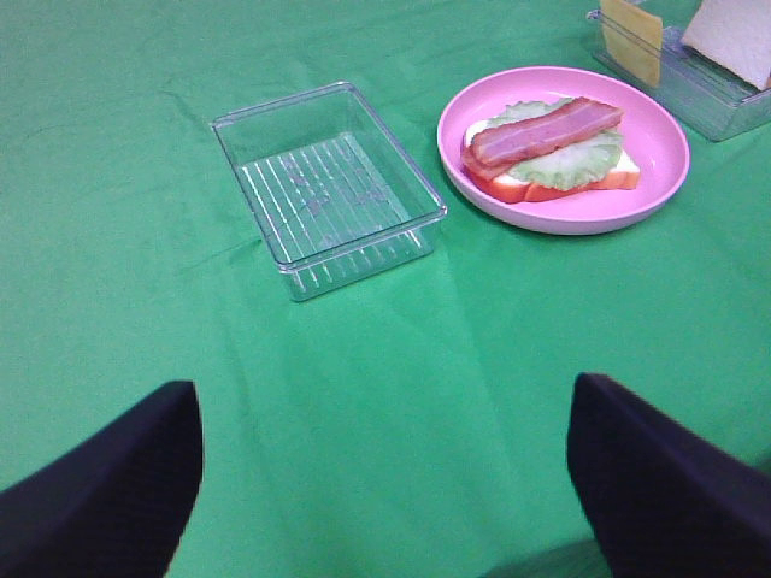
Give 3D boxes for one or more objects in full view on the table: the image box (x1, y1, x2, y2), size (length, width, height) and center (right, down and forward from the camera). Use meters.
- clear plastic container: [212, 82, 447, 301], [0.191, 0.130, 0.050], [-0.050, -0.089, 0.489] m

